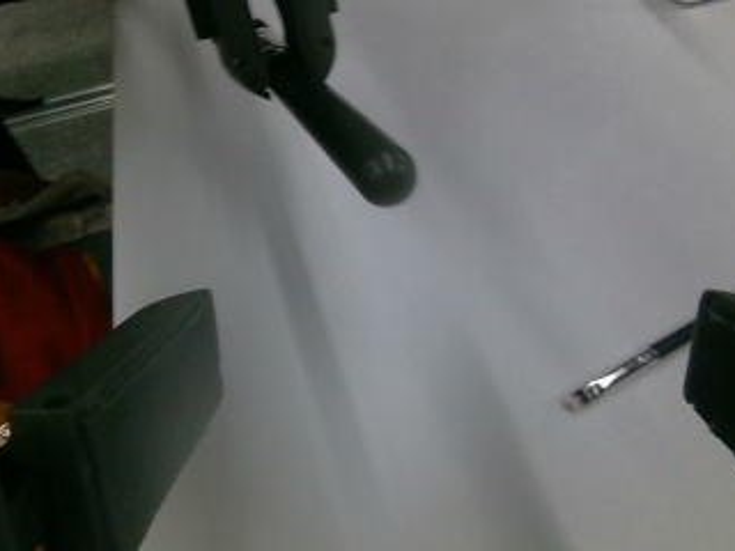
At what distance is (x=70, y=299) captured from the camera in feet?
0.97

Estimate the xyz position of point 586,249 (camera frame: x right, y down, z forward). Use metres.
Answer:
(0.089, -0.011, 0.195)

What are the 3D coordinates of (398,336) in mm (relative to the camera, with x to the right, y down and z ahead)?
(12, 23, 187)

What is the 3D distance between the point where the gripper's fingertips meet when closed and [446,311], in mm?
79

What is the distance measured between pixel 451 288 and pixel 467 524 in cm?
8.3

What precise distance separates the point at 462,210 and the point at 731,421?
14.3cm

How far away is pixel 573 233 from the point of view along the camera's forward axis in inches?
7.85

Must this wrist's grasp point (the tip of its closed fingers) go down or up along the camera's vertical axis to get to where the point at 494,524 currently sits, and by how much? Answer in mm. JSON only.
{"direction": "down", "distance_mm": 72}

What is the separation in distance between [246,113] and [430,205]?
4.20 inches

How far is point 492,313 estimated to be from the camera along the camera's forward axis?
0.19 meters

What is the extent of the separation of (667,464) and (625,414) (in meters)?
0.02

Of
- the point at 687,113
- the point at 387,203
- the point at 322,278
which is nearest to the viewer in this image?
the point at 387,203

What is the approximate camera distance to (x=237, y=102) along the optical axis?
255 mm

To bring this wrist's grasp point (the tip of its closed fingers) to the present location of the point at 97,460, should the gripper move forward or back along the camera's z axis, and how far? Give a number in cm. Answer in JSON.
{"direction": "back", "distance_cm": 5.1}

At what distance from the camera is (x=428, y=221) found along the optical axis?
8.25 inches

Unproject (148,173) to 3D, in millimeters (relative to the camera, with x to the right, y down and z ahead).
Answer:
(-100, -47, 238)

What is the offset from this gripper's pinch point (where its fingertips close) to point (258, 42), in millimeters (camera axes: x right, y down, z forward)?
(-46, -67, 21)

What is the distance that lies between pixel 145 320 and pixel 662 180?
21.3 cm

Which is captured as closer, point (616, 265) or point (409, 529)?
point (409, 529)

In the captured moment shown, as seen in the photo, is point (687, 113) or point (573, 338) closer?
point (573, 338)

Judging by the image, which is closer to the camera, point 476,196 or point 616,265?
point 616,265

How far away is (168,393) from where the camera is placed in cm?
7.4

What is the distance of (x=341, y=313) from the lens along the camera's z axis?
0.19m

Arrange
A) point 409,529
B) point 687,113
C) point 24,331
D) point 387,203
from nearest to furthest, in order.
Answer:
point 387,203, point 409,529, point 687,113, point 24,331

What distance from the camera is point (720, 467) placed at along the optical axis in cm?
15.2

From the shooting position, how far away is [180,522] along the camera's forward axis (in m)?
0.16
